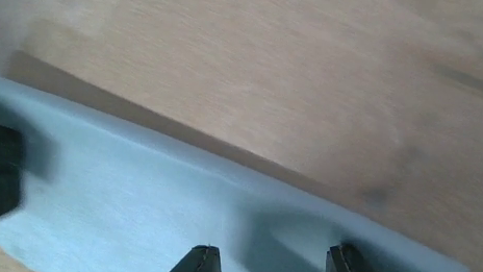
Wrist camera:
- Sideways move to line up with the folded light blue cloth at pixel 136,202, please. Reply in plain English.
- Best guess: 4.0 centimetres to the left.
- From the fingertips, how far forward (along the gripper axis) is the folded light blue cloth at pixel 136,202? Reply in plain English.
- That'd be 2.3 centimetres.
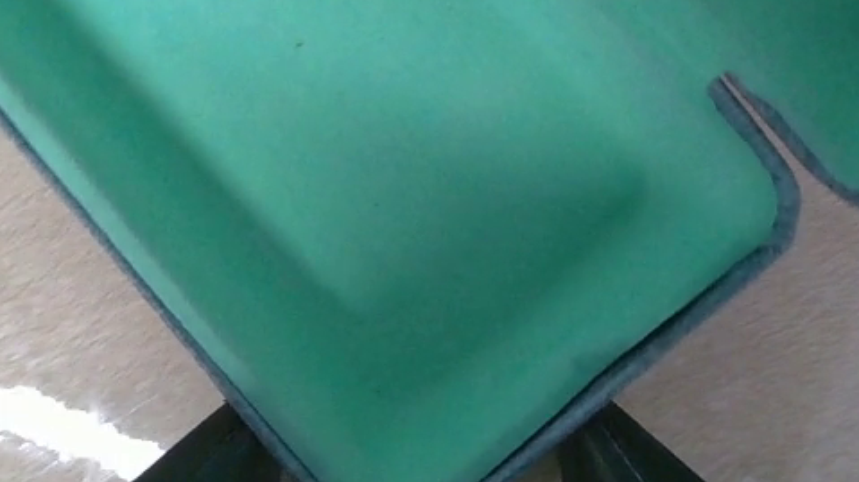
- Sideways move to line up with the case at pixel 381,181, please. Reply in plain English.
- Best guess: 0.6 centimetres to the left.
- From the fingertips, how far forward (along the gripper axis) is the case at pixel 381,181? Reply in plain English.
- That'd be 1.4 centimetres.
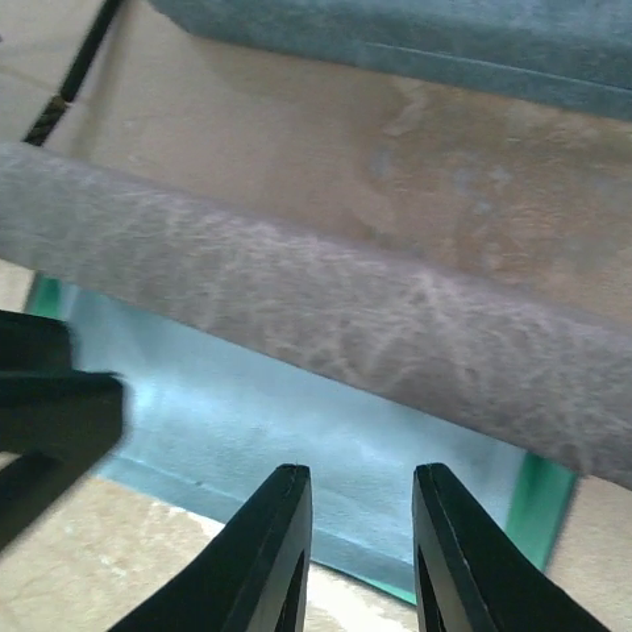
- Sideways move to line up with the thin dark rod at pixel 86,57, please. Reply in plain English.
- Best guess: 9.2 centimetres to the left.
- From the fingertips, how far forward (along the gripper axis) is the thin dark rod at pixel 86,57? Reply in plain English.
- That'd be 11.5 centimetres.
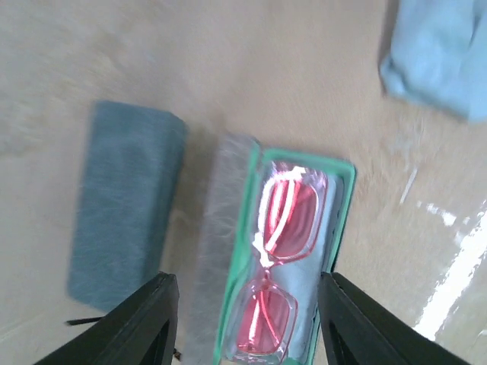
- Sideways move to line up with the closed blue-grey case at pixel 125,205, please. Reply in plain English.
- Best guess: 8.9 centimetres to the left.
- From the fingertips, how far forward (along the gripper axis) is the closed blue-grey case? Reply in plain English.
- That'd be 11.6 centimetres.
